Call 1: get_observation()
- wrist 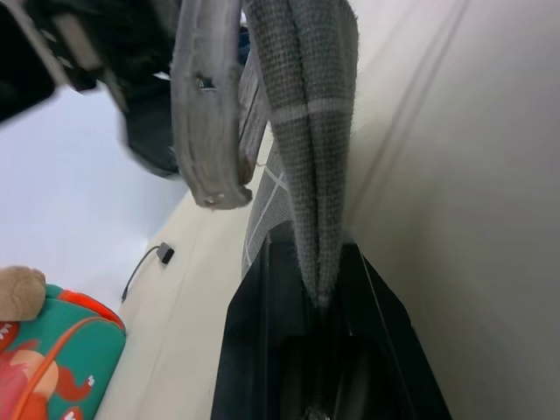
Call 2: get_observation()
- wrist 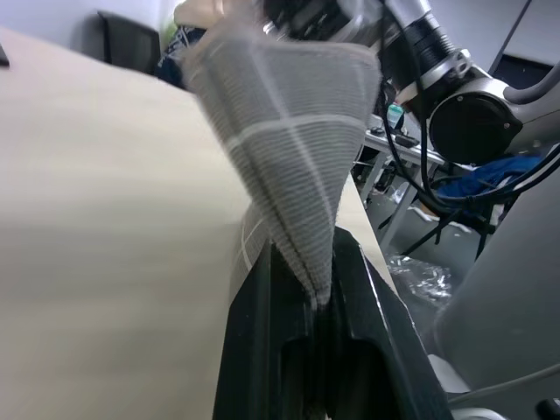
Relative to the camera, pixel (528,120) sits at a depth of 28.0 centimetres.
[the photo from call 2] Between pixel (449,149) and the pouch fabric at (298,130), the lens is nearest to the pouch fabric at (298,130).
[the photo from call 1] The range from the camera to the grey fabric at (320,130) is 5.7 centimetres.
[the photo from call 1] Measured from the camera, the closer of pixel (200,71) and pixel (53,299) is pixel (200,71).
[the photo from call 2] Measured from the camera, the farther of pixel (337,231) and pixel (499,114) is pixel (499,114).
